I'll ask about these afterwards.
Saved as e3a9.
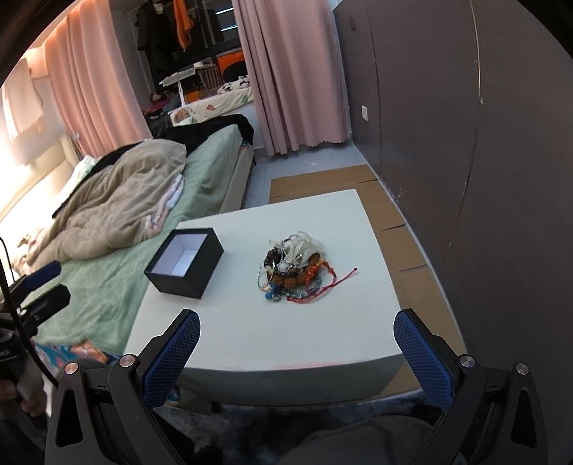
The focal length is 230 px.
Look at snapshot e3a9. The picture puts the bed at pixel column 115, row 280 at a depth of 17.6 inches.
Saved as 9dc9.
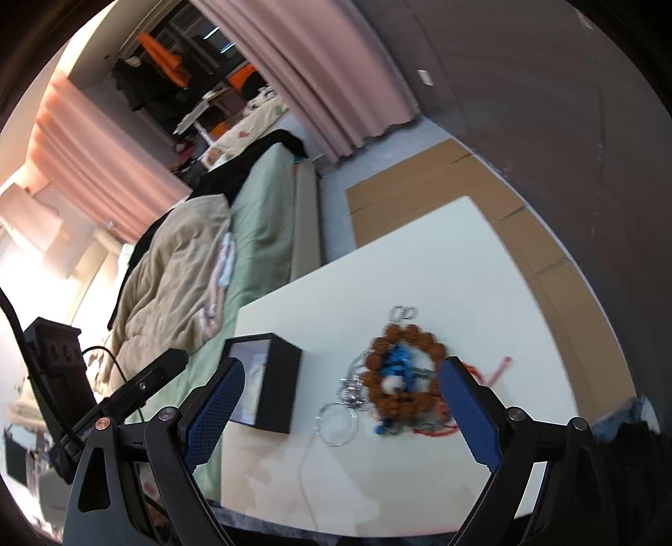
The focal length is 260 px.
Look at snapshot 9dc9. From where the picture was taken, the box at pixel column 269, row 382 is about 10.6 inches away.
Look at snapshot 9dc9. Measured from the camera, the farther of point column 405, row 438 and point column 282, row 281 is point column 282, row 281.
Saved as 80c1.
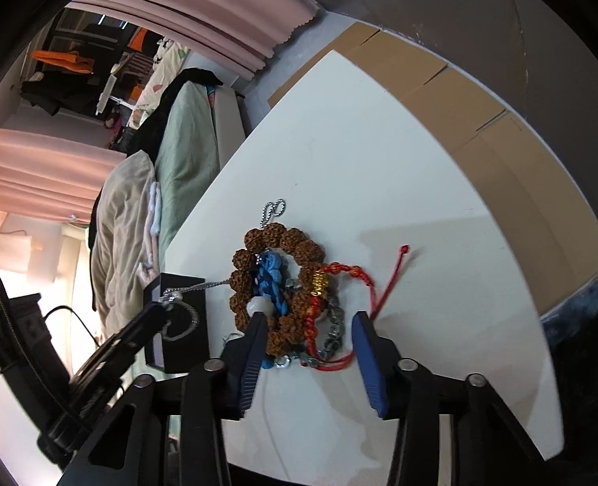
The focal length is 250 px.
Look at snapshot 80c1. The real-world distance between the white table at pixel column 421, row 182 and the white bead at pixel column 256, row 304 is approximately 5.1 inches.
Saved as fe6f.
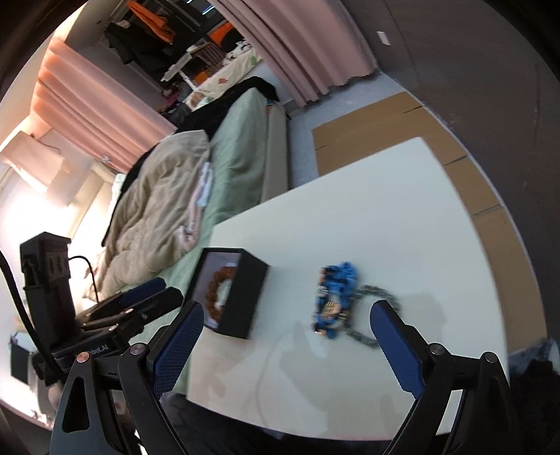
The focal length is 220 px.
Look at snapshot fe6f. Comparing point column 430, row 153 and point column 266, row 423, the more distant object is point column 430, row 153.
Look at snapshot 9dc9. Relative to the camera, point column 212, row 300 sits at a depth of 21.0 inches.
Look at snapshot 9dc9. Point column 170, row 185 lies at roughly 60.4 inches from the camera.
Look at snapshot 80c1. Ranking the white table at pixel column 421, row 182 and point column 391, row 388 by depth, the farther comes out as the white table at pixel column 421, row 182.
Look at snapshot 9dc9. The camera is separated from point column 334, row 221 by 50.5 inches.
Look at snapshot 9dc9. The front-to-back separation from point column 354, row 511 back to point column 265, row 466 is 3.1 inches.
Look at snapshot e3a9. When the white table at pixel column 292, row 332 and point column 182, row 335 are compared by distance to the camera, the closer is point column 182, row 335.
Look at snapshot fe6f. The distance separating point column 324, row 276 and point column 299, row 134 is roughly 52.5 inches.
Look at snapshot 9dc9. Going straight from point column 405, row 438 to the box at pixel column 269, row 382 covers 6.2 inches.
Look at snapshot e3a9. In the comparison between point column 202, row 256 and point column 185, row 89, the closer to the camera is point column 202, row 256.
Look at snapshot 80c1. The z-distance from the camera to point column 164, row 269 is 17.5 inches.
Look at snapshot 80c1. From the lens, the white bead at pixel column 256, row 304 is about 6.4 inches away.
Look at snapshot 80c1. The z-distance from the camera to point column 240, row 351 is 3.3 inches.
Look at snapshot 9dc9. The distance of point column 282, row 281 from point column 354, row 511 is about 23.1 inches.
